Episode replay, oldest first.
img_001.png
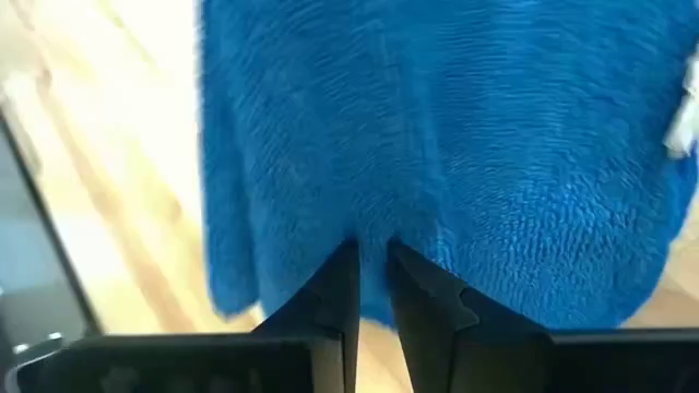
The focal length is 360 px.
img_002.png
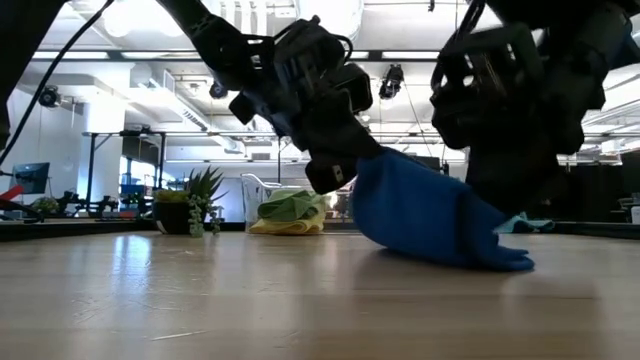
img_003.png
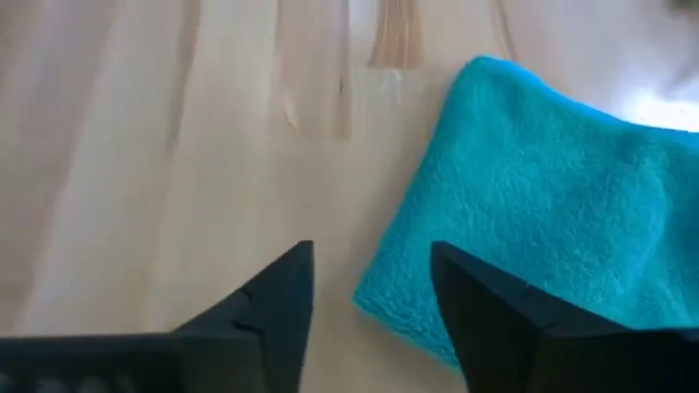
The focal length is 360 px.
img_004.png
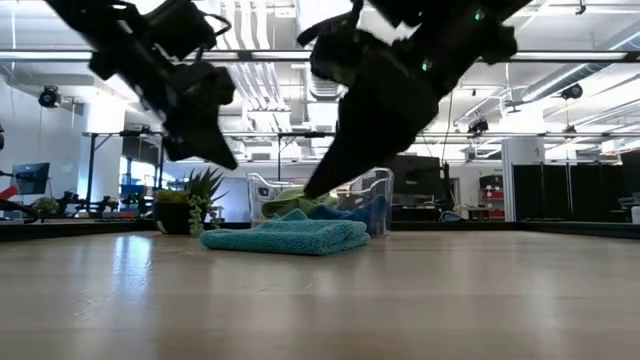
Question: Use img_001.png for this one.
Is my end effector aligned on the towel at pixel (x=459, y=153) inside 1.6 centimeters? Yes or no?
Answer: No.

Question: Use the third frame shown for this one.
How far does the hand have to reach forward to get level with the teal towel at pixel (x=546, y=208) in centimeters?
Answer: Around 5.9 centimeters.

